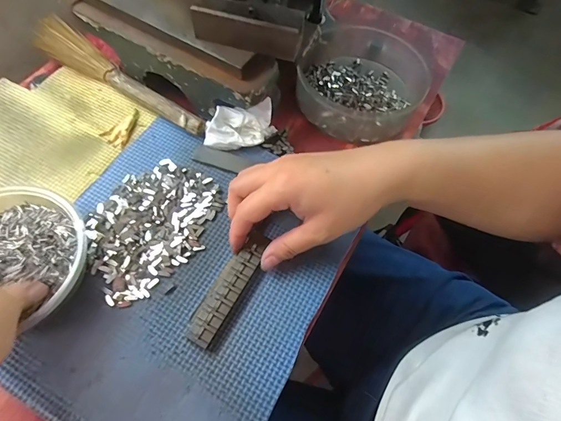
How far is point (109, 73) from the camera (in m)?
0.372
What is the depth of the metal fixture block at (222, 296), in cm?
29.1
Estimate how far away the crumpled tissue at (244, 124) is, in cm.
35.2
